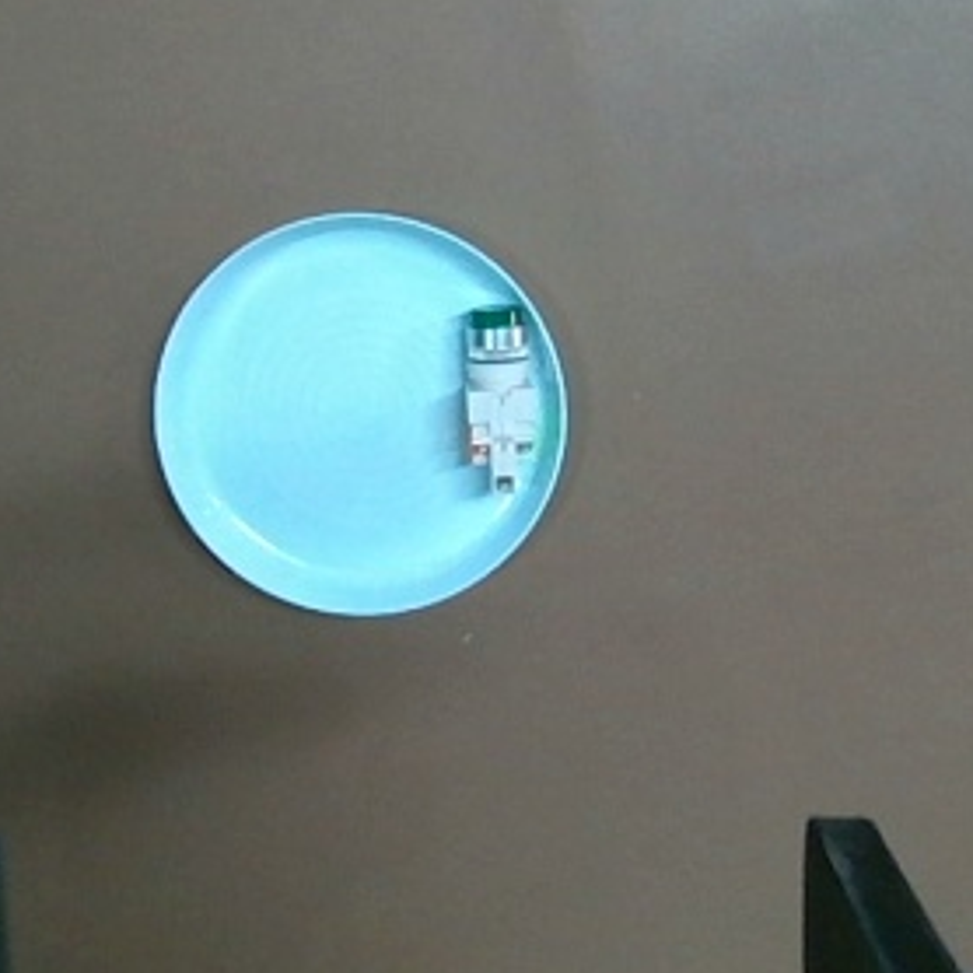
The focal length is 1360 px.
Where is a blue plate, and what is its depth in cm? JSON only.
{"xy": [313, 365], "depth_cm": 62.0}
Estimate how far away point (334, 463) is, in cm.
62.7
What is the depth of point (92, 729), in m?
0.647
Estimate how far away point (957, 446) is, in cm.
63.0
